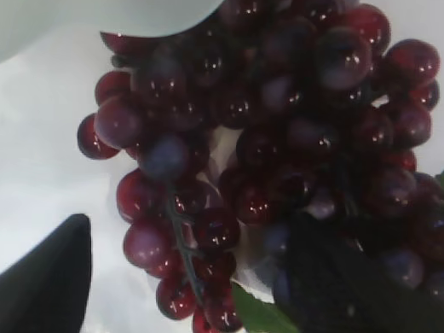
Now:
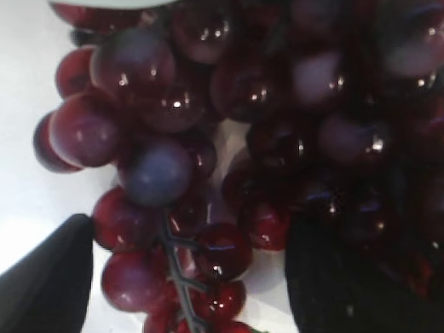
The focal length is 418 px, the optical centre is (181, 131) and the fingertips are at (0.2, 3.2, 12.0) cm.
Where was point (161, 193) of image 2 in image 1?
[168, 172]
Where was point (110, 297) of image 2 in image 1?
[130, 255]
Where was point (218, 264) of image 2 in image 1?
[215, 237]
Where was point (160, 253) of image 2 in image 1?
[168, 225]
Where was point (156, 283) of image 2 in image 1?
[164, 246]
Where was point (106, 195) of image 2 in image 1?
[128, 175]
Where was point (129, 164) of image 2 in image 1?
[146, 150]
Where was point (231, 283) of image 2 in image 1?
[224, 252]
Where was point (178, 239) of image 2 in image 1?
[182, 216]
